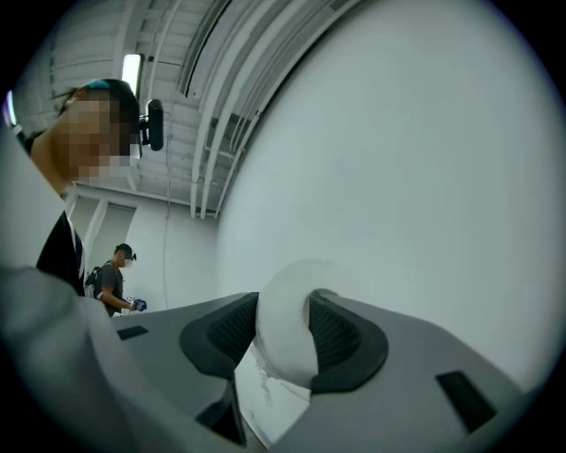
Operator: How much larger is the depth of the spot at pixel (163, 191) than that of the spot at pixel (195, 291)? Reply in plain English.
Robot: The difference in camera distance, the spot at pixel (163, 191) minus the spot at pixel (195, 291), is 1.2 feet.
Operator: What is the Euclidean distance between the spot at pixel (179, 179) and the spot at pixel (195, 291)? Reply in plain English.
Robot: A straight line from the spot at pixel (179, 179) to the spot at pixel (195, 291) would be 5.8 feet long.
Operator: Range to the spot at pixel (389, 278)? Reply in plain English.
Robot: Relative to the camera, the spot at pixel (389, 278) sits at a depth of 0.6 feet.
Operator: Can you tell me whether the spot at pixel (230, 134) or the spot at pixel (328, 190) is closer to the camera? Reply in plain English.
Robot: For the spot at pixel (230, 134) versus the spot at pixel (328, 190), closer to the camera is the spot at pixel (328, 190).
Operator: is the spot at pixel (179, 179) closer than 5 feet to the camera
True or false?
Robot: false
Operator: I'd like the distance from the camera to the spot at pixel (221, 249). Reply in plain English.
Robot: The spot at pixel (221, 249) lies at roughly 5.2 feet from the camera.
